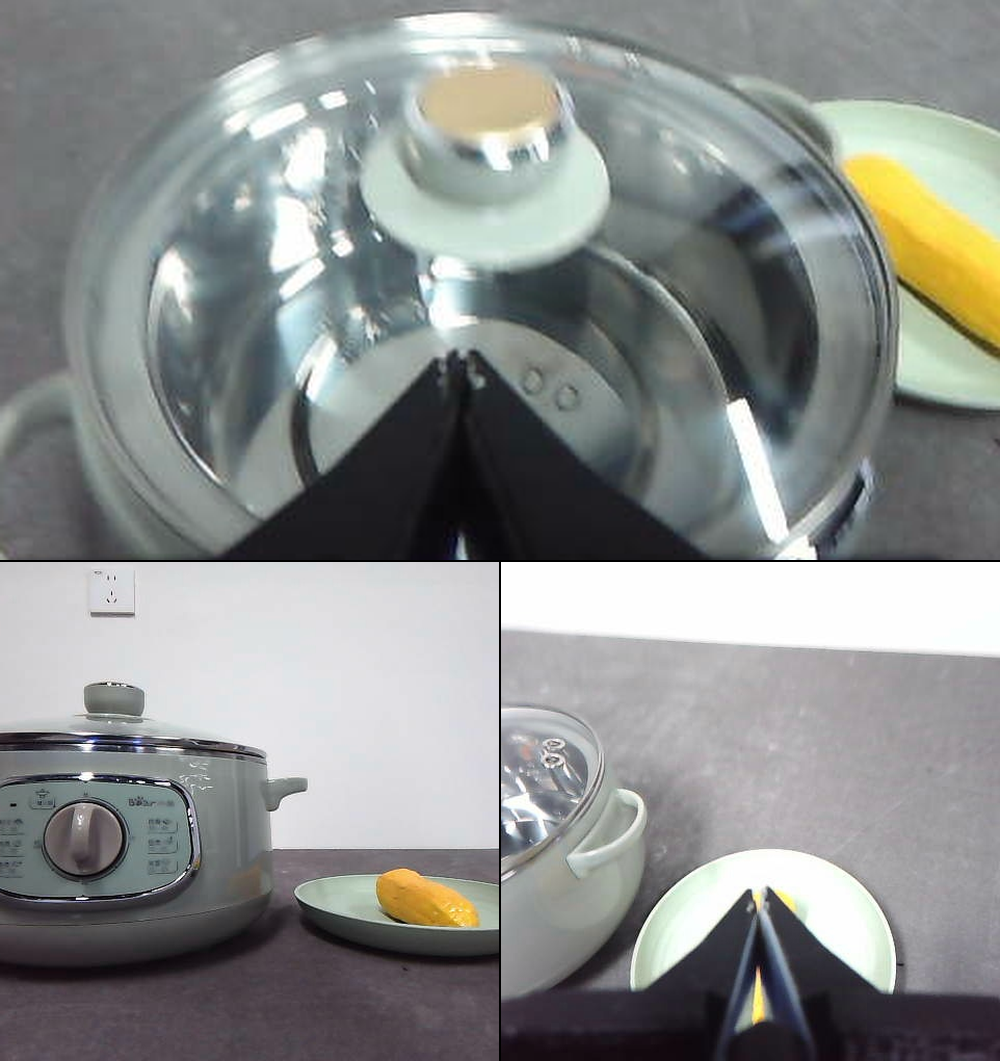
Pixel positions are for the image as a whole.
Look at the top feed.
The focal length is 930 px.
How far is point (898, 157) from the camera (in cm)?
51.2
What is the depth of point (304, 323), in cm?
34.0
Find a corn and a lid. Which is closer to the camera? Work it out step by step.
Corn: pixel (962, 261), depth ~ 42.0 cm
Lid: pixel (485, 216), depth ~ 24.7 cm
Comparison: 24.7 < 42.0
Closer: lid
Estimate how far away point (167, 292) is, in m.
0.296
